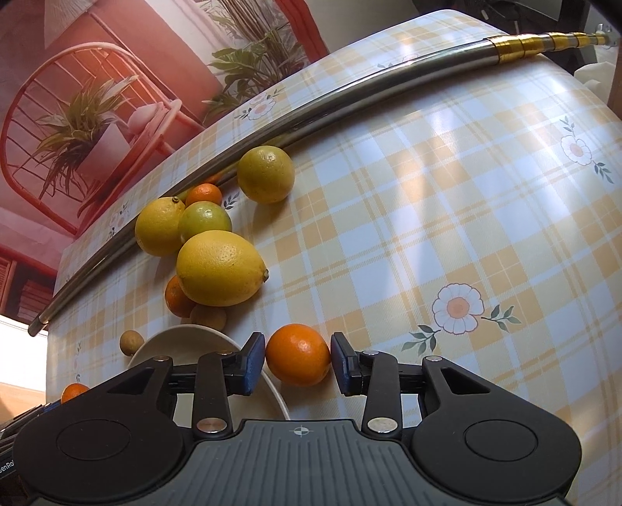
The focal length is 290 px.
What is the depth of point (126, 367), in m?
0.264
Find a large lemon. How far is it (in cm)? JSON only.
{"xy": [221, 271], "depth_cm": 17.9}
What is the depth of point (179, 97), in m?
0.575
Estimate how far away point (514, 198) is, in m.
0.147
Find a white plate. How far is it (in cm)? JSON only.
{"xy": [184, 343], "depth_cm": 20.9}
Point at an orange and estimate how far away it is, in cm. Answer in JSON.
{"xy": [296, 352], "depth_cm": 13.1}
